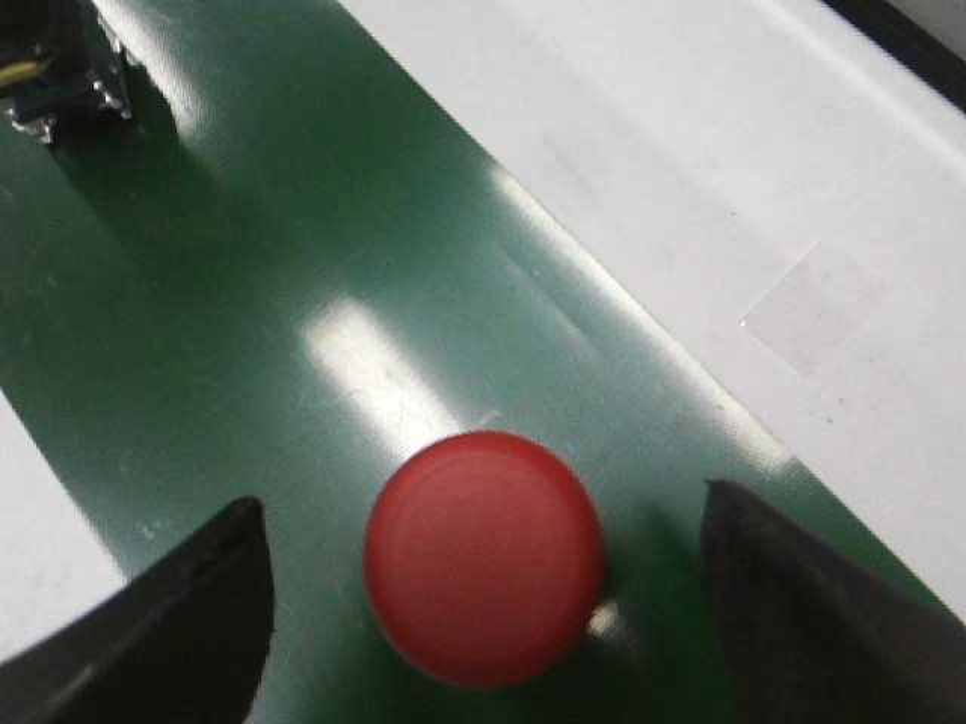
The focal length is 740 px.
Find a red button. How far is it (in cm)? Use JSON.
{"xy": [485, 546], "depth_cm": 12.5}
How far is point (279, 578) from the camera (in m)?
0.19
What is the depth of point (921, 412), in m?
0.26
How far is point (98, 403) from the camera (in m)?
0.20
